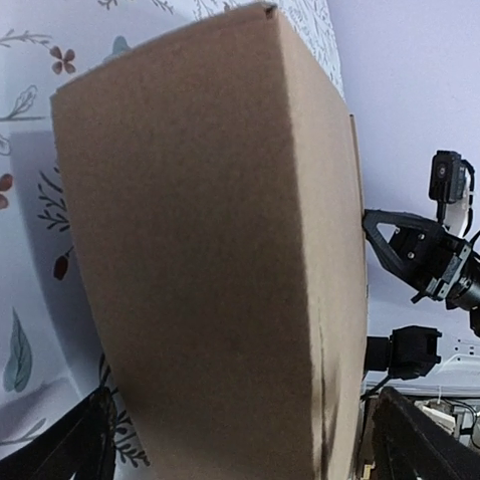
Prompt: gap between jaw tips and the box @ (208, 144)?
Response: Distance from the claw tips to the box @ (208, 144) is estimated at 0.076 meters.

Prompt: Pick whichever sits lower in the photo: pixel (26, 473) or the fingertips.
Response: Pixel (26, 473) is lower in the photo.

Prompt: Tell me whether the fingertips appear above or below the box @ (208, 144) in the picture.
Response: In the picture, the fingertips are below the box @ (208, 144).

